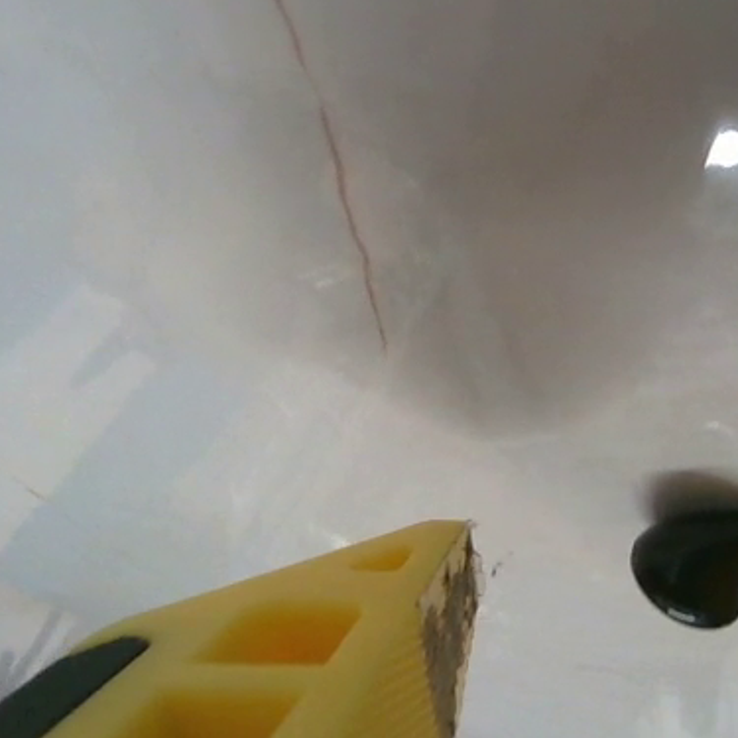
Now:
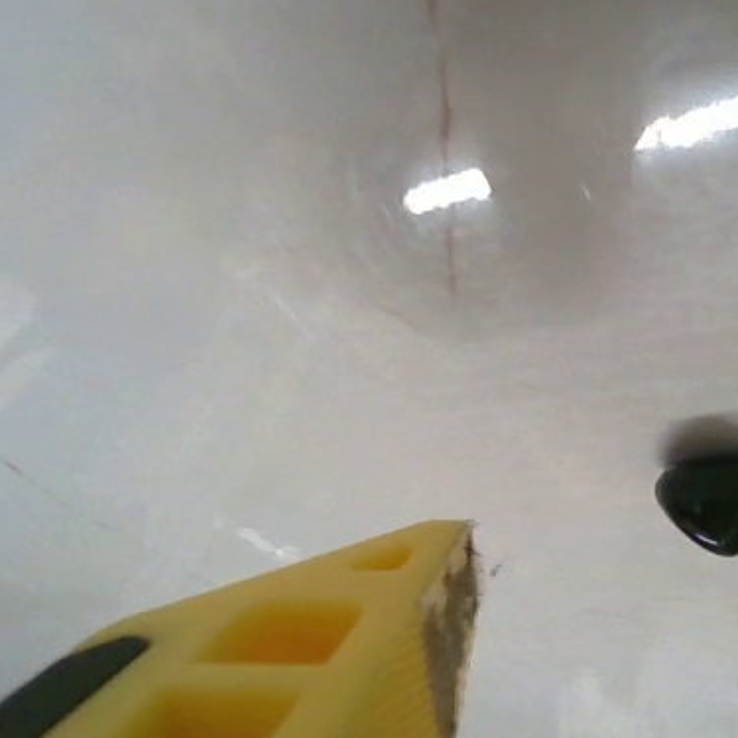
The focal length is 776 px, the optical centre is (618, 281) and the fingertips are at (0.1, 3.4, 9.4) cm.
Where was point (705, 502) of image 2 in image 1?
[683, 568]
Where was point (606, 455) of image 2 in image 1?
[591, 503]
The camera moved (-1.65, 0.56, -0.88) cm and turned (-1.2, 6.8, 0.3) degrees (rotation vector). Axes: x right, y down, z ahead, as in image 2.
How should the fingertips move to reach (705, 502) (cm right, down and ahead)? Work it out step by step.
Same point in image 1: (683, 568)
Lens distortion: small
With the camera's turn undone = (683, 568) rotated by (1.2, -6.8, -0.3) degrees = (592, 549)
Disparity in x = 592 - 705 = -113 px
Pixels from centre = 592 - 618 = -26 px
Depth = (focal length * move right - pixels from centre * move ahead) / disparity = (776 * (-1.65) - (-26) * (-0.88)) / (-113) = (-1280.4 - 22.88) / (-113) = -1303.28 / (-113) = 11.5 cm
Right of the camera = (x - centre x) * depth / focal length = (705 - 618) * 11.5 / 776 = 1.3 cm
Down from the camera = (y - centre y) * depth / focal length = (502 - 281) * 11.5 / 776 = 3.3 cm
From the fingertips = (right, down, depth) - fingertips = (1.3, 3.3, 11.5) - (0.1, 3.4, 9.4) = (1.2, -0.1, 2.1) cm
If I closed now, would that point be between the fingertips? no
